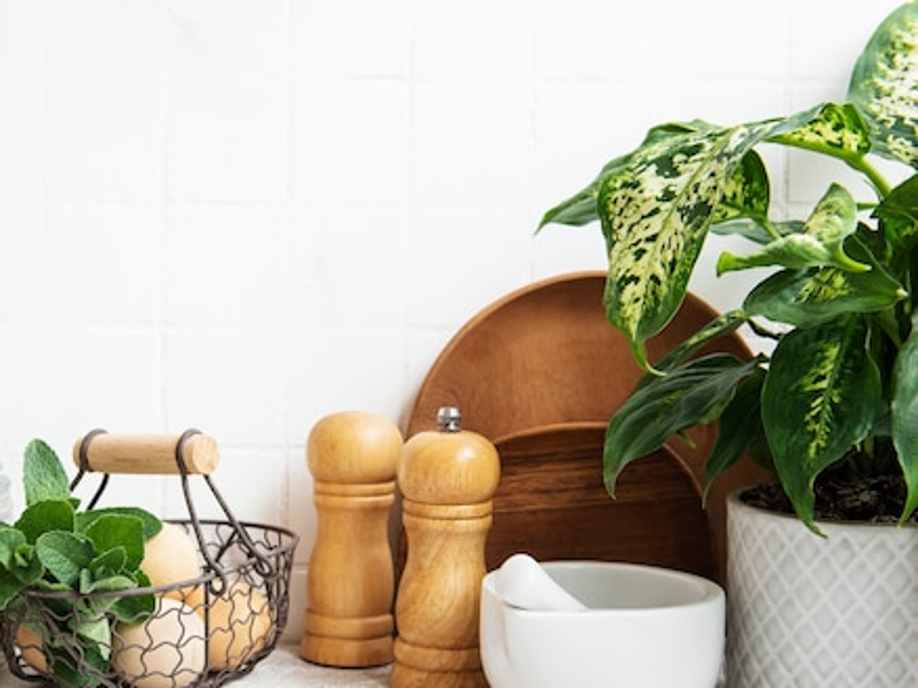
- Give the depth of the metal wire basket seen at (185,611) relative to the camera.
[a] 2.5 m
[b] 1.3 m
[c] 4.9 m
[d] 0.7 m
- b
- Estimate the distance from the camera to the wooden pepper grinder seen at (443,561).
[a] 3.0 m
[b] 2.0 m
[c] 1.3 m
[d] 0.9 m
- c
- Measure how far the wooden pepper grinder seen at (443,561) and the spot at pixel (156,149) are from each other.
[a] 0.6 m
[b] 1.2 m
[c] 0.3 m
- c
